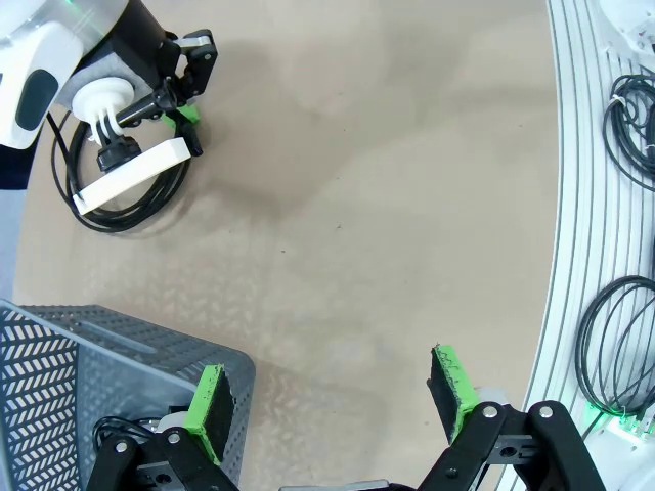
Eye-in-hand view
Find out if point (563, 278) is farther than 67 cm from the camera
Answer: Nope
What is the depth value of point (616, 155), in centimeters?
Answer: Estimated at 47 cm.
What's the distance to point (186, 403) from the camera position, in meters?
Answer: About 0.32 m.
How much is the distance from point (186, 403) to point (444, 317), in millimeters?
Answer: Just about 255 mm.
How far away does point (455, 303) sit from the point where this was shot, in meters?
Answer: Around 0.32 m.
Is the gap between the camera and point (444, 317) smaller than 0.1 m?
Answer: Nope
